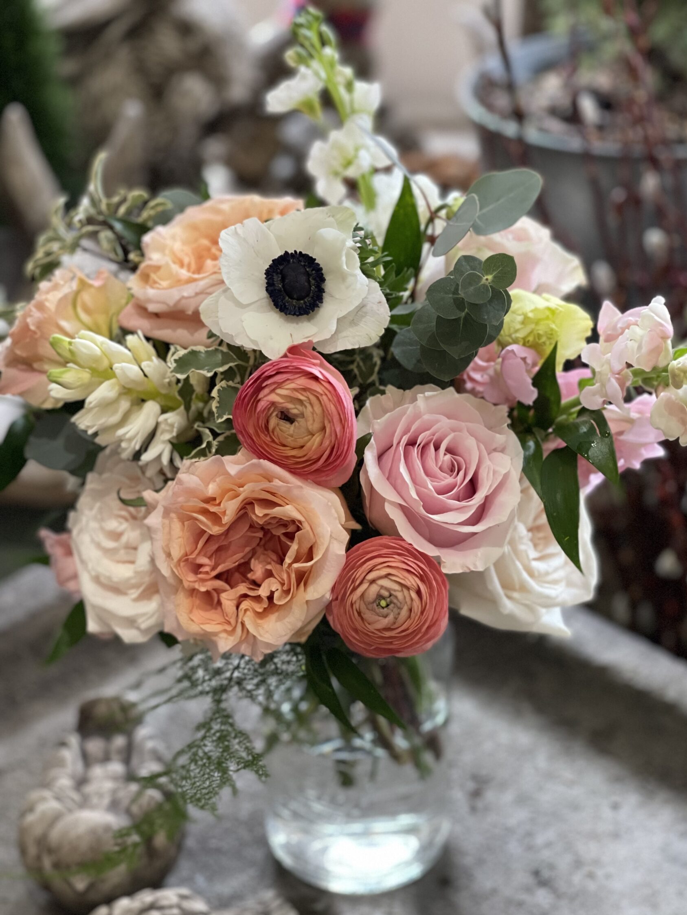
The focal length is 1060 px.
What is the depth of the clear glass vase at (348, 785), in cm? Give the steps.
Endpoints: (360, 659), (358, 894)
Real size: about 19.4 cm
Size in the image = sqrt((360 - 358)^2 + (894 - 659)^2) = 235 px
Distance = focal length * real size / size in the image = 1060 * 19.4 / 235 = 87.5 cm
